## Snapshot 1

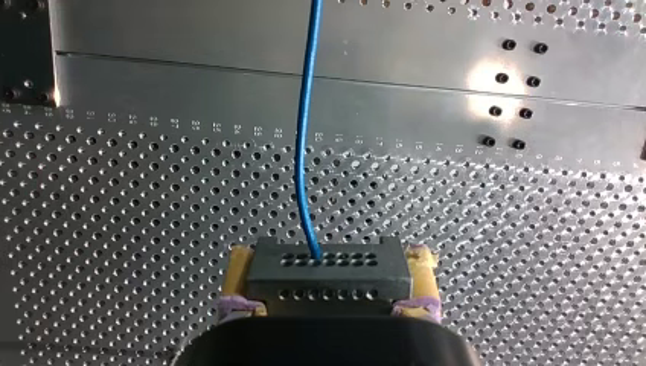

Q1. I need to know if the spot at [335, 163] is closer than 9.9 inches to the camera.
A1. no

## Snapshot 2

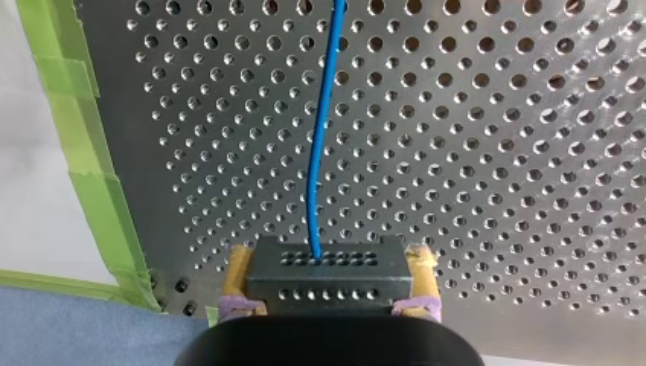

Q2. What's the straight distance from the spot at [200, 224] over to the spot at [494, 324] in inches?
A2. 9.8

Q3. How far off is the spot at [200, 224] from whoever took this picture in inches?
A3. 14.5

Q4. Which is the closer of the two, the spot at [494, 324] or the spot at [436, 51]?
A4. spot at [436, 51]

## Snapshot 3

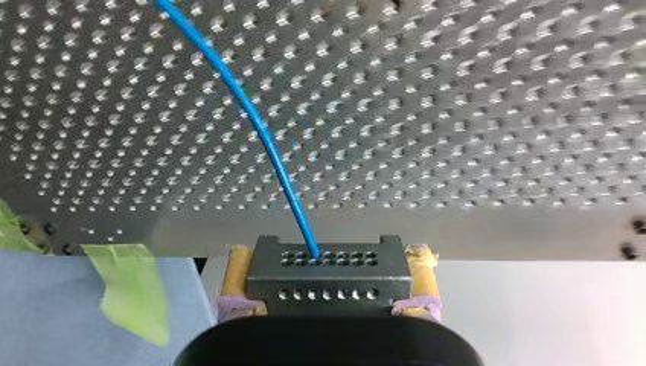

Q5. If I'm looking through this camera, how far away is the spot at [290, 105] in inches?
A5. 11.9

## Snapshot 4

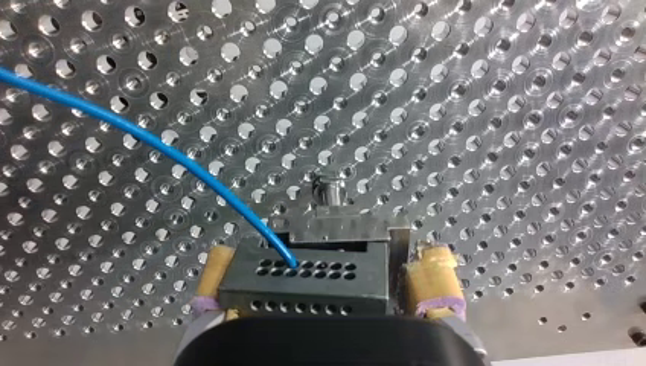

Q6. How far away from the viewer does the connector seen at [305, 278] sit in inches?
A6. 4.4

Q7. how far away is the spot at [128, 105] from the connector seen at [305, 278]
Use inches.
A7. 6.5

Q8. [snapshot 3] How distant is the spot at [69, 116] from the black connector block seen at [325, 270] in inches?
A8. 11.8

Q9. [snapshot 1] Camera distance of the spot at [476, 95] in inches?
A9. 17.3

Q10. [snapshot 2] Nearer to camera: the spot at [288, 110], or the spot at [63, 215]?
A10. spot at [288, 110]

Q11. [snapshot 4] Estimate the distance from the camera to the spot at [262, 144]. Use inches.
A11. 9.6

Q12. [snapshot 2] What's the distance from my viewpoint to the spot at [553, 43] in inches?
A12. 9.7

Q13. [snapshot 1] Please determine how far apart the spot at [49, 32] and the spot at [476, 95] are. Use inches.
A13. 15.6

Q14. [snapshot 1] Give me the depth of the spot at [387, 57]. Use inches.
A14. 16.8

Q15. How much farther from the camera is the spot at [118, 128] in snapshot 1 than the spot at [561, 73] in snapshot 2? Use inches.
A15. 7.6

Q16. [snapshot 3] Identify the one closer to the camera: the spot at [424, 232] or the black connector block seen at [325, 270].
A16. black connector block seen at [325, 270]

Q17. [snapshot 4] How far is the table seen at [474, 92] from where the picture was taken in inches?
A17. 9.2

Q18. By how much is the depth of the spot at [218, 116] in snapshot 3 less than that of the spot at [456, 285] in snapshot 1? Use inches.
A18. 7.2

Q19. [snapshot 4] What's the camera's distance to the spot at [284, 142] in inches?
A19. 9.6

